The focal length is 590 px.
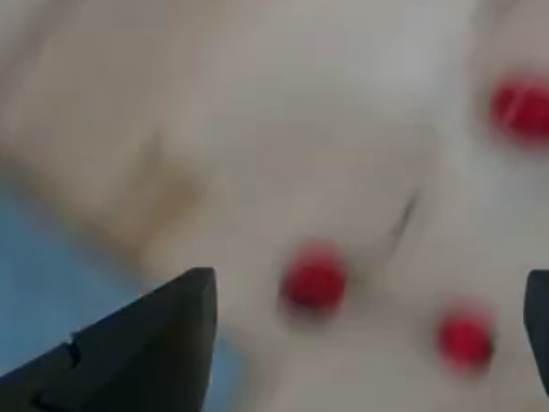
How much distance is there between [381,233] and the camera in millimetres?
195

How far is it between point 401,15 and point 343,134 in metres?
0.041

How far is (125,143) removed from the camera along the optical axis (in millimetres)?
188

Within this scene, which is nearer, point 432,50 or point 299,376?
point 432,50

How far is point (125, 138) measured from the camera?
18.7 cm

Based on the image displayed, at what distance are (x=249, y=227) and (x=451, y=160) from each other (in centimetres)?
6.9

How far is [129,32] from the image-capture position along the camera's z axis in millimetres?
180

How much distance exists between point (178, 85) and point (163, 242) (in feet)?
0.166

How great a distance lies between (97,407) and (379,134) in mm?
142

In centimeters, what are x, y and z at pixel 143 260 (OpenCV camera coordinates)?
(-4.2, 1.8, 19.6)

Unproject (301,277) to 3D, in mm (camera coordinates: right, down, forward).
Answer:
(9, 22, 188)

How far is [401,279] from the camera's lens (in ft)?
0.654

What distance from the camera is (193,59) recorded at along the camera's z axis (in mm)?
182

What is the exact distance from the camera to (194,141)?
188 millimetres

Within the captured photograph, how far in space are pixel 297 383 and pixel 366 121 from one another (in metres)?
0.093

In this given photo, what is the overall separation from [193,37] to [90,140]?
45 mm

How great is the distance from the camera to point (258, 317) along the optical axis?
20.2 centimetres

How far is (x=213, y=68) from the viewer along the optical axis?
0.599 ft

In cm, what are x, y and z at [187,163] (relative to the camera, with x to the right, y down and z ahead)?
(-2.7, -1.3, 18.9)

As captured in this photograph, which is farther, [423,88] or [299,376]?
[299,376]
